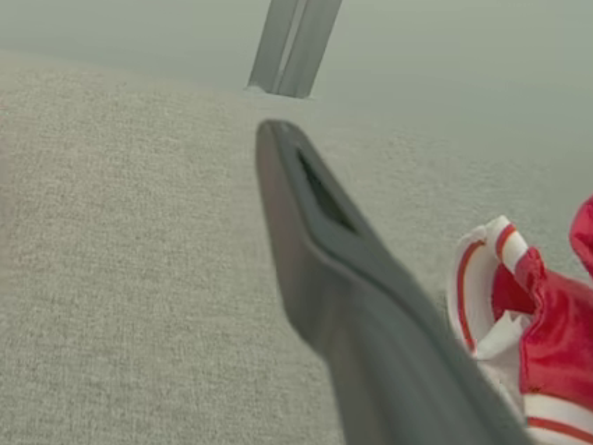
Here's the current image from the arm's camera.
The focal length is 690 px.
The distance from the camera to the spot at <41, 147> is 36.4 cm.
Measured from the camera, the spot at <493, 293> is 33.6 cm away.
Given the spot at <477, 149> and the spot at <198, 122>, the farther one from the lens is the spot at <477, 149>.
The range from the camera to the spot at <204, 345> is 29.1 cm.
